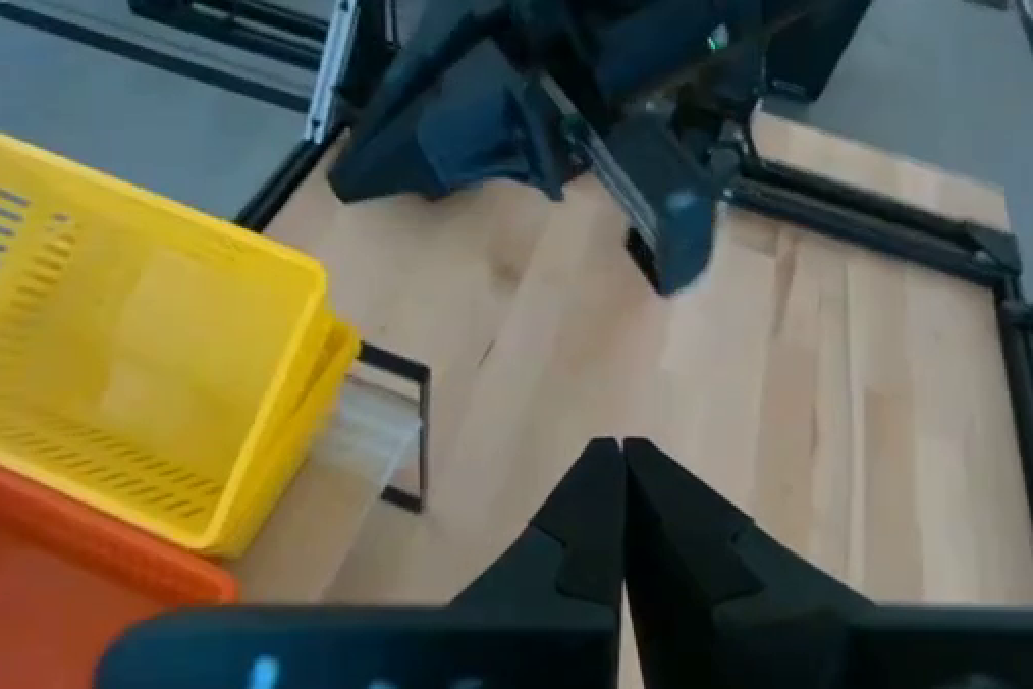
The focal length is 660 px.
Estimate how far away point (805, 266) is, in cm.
68.9
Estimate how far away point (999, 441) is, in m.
0.596
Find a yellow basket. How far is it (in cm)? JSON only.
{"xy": [125, 347], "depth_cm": 31.6}
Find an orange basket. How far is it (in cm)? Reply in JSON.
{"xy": [29, 577], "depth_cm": 26.3}
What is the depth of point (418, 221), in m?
0.630
